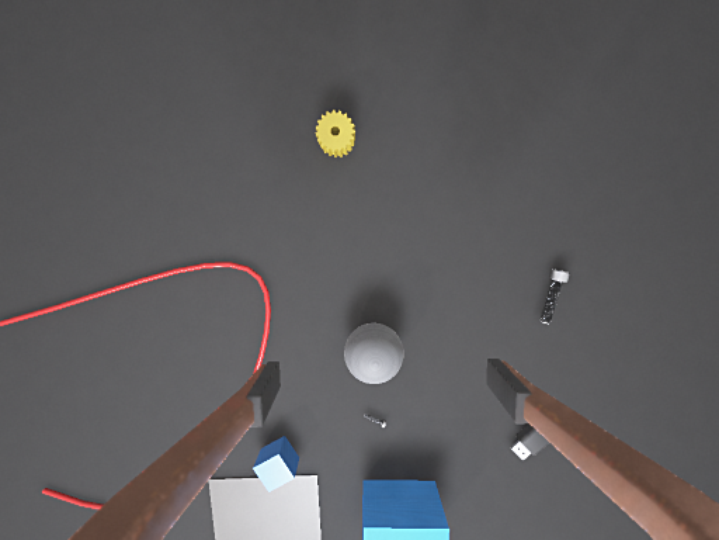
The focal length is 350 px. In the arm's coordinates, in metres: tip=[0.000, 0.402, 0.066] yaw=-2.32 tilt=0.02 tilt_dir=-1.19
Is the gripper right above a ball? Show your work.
Ball: pixel (374, 353)
Going straight down, the gripper lands at: (372, 310)
Error right in the image: about -0.001 m
Error up in the image: about -0.018 m
Image right, in the arm's axes = (cos(yaw), sin(yaw)) = (cos(-2.32), sin(-2.32)) = (-0.681, -0.732)
Image up, in the arm's axes = (-sin(yaw), cos(yaw)) = (0.732, -0.681)
Move = error right * image right + error up * image up = -0.001 * (-0.681, -0.732) + (-0.018) * (0.732, -0.681) = (-0.012, 0.013) m
Target = tip + move = (0.000, 0.402) + (-0.012, 0.013) = (-0.012, 0.415) m
Distance to move = sqrt((-0.012)^2 + 0.013^2) = 0.018 m
Lined up (within 0.02 m)? 0.018 < 0.02, so yes
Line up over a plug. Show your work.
Plug: pixel (528, 442)
Going straight down, the gripper lands at: (372, 310)
Error right in the image: about 0.123 m
Error up in the image: about -0.106 m
Image right, in the arm's axes = (cos(yaw), sin(yaw)) = (cos(-2.32), sin(-2.32)) = (-0.681, -0.732)
Image up, in the arm's axes = (-sin(yaw), cos(yaw)) = (0.732, -0.681)
Move = error right * image right + error up * image up = 0.123 * (-0.681, -0.732) + (-0.106) * (0.732, -0.681) = (-0.161, -0.018) m
Target = tip + move = (0.000, 0.402) + (-0.161, -0.018) = (-0.161, 0.384) m
Distance to move = sqrt((-0.161)^2 + (-0.018)^2) = 0.162 m
Already lined up (within 0.02 m)? 0.162 >= 0.02, so no
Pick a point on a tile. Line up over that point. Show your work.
Tile: pixel (266, 511)
Going straight down, the gripper lands at: (372, 310)
Error right in the image: about -0.089 m
Error up in the image: about -0.172 m
Image right, in the arm's axes = (cos(yaw), sin(yaw)) = (cos(-2.32), sin(-2.32)) = (-0.681, -0.732)
Image up, in the arm's axes = (-sin(yaw), cos(yaw)) = (0.732, -0.681)
Move = error right * image right + error up * image up = -0.089 * (-0.681, -0.732) + (-0.172) * (0.732, -0.681) = (-0.065, 0.182) m
Target = tip + move = (0.000, 0.402) + (-0.065, 0.182) = (-0.065, 0.584) m
Distance to move = sqrt((-0.065)^2 + 0.182^2) = 0.193 m
Already lined up (within 0.02 m)? 0.193 >= 0.02, so no
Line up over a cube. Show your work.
Cube: pixel (277, 463)
Going straight down, the gripper lands at: (372, 310)
Error right in the image: about -0.073 m
Error up in the image: about -0.111 m
Image right, in the arm's axes = (cos(yaw), sin(yaw)) = (cos(-2.32), sin(-2.32)) = (-0.681, -0.732)
Image up, in the arm's axes = (-sin(yaw), cos(yaw)) = (0.732, -0.681)
Move = error right * image right + error up * image up = -0.073 * (-0.681, -0.732) + (-0.111) * (0.732, -0.681) = (-0.032, 0.129) m
Target = tip + move = (0.000, 0.402) + (-0.032, 0.129) = (-0.032, 0.531) m
Distance to move = sqrt((-0.032)^2 + 0.129^2) = 0.133 m
Already lined up (within 0.02 m)? 0.133 >= 0.02, so no
